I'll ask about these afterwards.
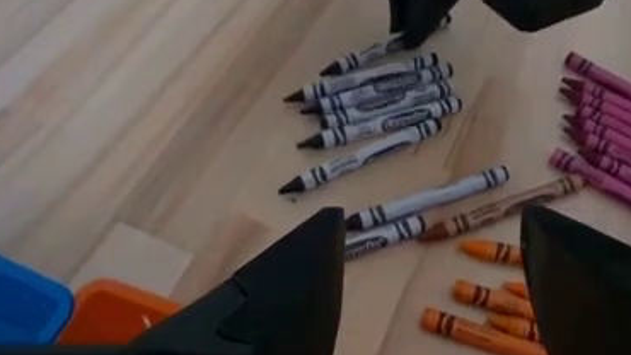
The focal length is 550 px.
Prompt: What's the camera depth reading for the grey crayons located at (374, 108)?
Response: 29.9 cm

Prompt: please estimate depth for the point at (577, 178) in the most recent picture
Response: 26.8 cm

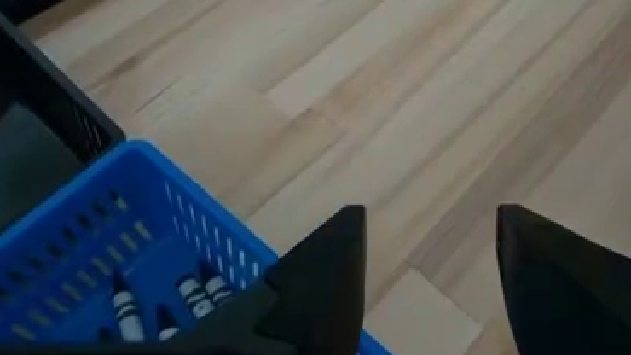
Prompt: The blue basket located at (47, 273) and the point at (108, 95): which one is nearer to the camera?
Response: the blue basket located at (47, 273)

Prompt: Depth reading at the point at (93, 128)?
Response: 24.3 cm

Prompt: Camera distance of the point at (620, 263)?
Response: 7.4 cm

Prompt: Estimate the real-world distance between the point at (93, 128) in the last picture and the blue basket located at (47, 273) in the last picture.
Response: 5.9 cm

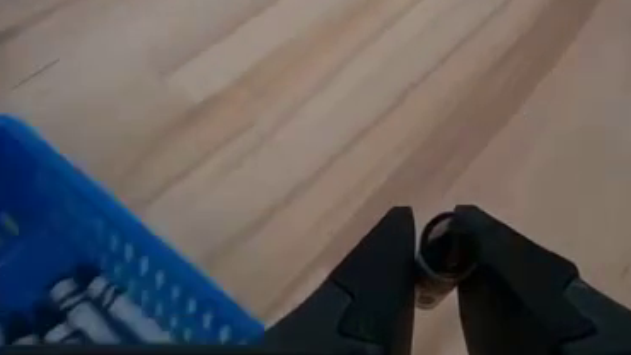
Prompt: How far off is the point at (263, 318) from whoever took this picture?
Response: 23.0 cm

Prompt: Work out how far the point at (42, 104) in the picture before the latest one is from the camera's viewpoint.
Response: 28.5 cm

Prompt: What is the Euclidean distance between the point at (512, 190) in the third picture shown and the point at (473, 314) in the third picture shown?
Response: 20.0 cm

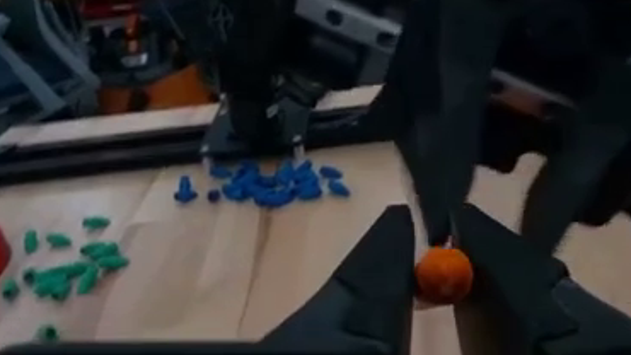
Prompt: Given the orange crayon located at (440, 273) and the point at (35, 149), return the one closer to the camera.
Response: the orange crayon located at (440, 273)

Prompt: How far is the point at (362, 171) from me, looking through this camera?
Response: 60.9 cm

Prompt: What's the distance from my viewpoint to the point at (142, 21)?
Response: 259.5 cm

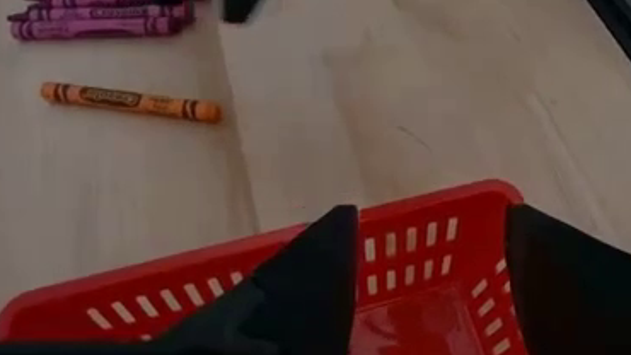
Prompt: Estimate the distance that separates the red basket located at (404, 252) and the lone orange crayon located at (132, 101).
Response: 15.1 cm

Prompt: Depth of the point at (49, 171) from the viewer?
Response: 25.6 cm

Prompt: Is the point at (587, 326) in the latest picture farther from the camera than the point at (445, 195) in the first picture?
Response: no

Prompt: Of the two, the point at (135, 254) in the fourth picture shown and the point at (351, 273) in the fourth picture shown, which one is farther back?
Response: the point at (135, 254) in the fourth picture shown

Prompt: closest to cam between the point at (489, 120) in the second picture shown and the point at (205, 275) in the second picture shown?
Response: the point at (205, 275) in the second picture shown

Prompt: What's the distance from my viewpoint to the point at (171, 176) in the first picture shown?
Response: 28.8 cm

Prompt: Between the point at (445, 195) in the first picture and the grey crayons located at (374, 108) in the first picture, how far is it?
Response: 6.4 cm

